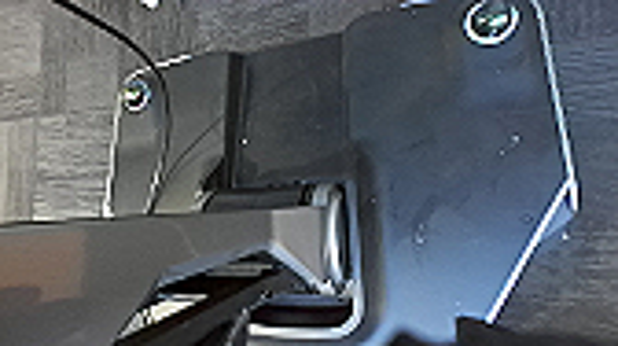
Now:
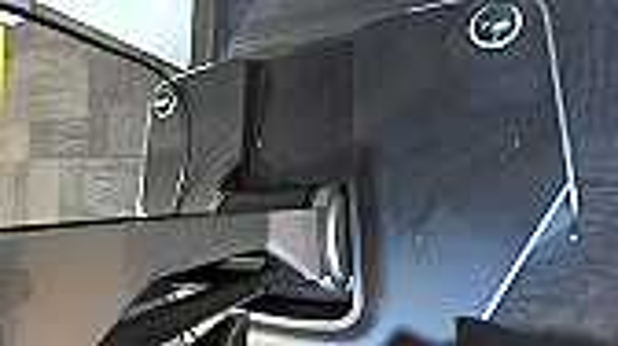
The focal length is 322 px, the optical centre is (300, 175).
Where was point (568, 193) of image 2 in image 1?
[568, 190]
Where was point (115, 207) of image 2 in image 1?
[75, 213]
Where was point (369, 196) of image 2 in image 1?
[365, 196]
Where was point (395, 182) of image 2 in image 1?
[393, 180]
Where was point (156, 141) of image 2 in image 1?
[126, 138]
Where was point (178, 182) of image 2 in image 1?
[152, 183]
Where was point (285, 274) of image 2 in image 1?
[287, 278]
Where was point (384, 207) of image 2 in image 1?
[381, 207]
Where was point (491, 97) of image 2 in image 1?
[488, 93]
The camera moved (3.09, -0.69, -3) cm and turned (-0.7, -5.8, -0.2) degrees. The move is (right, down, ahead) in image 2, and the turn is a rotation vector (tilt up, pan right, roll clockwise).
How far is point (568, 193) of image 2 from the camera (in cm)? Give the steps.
In image 1: (568, 190)
Lens distortion: small
Without the rotation = (568, 190) rotated by (0.7, 5.8, 0.2) degrees = (628, 188)
Shift in x = 628 - 568 = 60 px
Pixels from centre = 628 - 300 = 328 px
Depth = (focal length · move right - pixels from centre · move ahead) / shift = (322 · 3.09 - 328 · (-3)) / 60 = (994.98 - (-984)) / 60 = 1978.98 / 60 = 33.0 cm
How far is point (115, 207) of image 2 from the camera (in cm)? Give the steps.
In image 1: (75, 213)
Lens distortion: small
Without the rotation = (75, 213) rotated by (0.7, 5.8, 0.2) degrees = (121, 206)
Shift in x = 121 - 115 = 6 px, too small to triangulate
Estimated depth ≈ 106.5 cm
